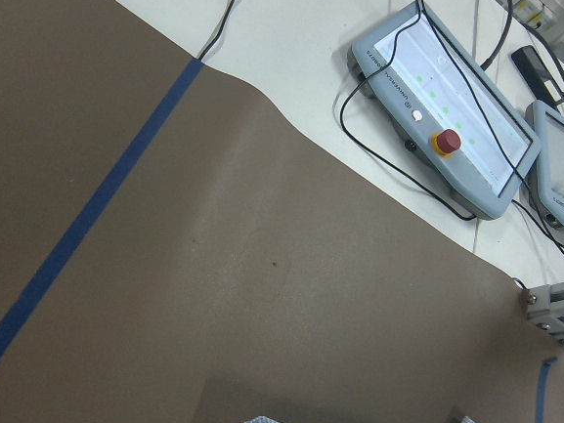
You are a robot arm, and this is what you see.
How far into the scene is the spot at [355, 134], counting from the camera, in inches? 22.3 in
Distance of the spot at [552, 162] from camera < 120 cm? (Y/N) Y
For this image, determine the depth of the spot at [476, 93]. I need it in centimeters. 68.1 cm
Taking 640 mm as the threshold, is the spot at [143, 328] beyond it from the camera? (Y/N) N
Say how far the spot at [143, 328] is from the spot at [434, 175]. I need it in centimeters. 46.8 cm
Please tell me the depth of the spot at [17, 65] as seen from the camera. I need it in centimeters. 27.7 cm
